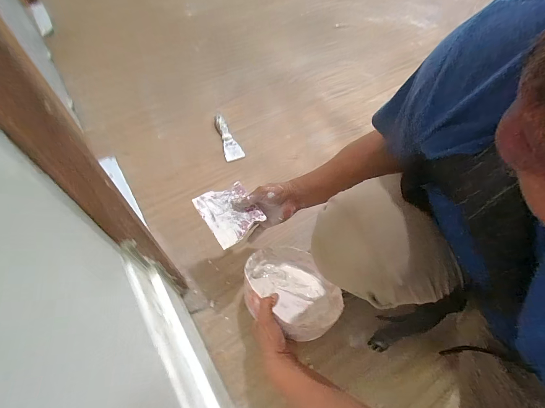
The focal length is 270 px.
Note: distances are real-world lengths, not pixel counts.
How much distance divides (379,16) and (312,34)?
39.0 cm

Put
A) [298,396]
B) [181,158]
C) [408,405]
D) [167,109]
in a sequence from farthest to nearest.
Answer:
[167,109] → [181,158] → [408,405] → [298,396]

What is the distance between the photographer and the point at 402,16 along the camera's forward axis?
137.3 cm

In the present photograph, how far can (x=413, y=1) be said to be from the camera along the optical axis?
1.45 m

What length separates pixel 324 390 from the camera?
1.215 feet

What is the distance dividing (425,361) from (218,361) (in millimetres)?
426

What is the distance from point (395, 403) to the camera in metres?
0.53

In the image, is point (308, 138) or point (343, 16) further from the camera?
point (343, 16)

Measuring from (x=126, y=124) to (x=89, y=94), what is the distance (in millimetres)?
197

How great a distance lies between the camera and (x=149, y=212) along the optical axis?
72.6 cm

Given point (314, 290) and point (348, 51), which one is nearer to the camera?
point (314, 290)

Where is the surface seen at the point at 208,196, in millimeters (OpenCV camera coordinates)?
(-131, -15, 553)

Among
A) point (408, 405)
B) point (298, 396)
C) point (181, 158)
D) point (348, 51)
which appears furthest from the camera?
point (348, 51)

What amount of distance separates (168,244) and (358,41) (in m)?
1.18

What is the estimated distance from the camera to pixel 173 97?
100.1cm

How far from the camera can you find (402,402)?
0.53m

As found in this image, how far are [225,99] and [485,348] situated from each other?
0.97 metres

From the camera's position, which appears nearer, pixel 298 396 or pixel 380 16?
pixel 298 396

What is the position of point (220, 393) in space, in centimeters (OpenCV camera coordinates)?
(-10.2, 37.0, 51.9)

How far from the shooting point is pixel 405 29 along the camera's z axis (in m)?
1.31

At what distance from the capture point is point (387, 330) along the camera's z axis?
20.95 inches

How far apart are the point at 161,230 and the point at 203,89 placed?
1.975 ft

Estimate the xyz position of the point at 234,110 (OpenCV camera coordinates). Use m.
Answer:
(-0.135, -0.329, 0.966)
